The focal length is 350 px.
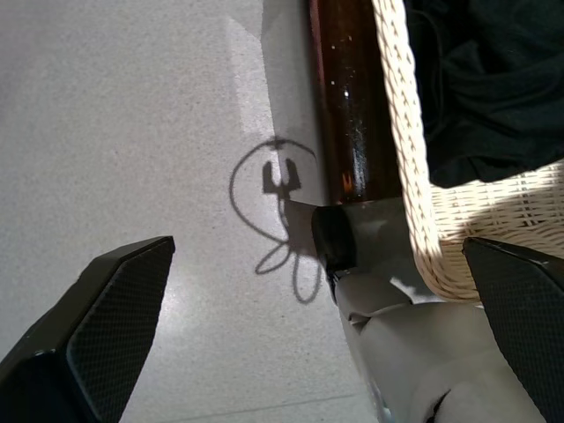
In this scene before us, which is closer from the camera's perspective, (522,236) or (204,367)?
(522,236)

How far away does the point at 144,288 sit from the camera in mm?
92

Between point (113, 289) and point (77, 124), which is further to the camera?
point (77, 124)

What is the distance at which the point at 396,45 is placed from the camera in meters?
0.201

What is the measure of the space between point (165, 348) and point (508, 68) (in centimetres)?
63.4

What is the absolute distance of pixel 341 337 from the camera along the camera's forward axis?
23.44 inches

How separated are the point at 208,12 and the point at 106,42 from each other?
0.602 feet

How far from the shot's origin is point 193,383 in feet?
2.059

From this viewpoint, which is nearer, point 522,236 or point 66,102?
point 522,236

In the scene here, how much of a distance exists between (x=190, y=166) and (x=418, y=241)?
0.447 meters

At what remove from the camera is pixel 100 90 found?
59.0 centimetres

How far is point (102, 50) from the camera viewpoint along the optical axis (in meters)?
0.584

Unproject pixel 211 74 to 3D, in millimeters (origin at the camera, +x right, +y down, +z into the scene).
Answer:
(-110, -232, 570)

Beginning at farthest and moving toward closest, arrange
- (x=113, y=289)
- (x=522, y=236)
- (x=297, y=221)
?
(x=297, y=221) > (x=522, y=236) > (x=113, y=289)

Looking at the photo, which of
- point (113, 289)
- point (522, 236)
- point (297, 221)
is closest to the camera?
point (113, 289)

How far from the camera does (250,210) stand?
1.922 feet

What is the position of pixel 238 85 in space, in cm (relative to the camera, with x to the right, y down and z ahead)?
(-6.6, -21.4, 56.8)

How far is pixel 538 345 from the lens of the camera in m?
0.076

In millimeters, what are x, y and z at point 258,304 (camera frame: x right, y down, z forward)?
(-35, 156, 600)

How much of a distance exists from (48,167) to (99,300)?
26.14 inches

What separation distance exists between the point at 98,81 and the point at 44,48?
0.112 m

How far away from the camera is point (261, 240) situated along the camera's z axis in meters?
0.589

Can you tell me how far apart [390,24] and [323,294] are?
1.516ft
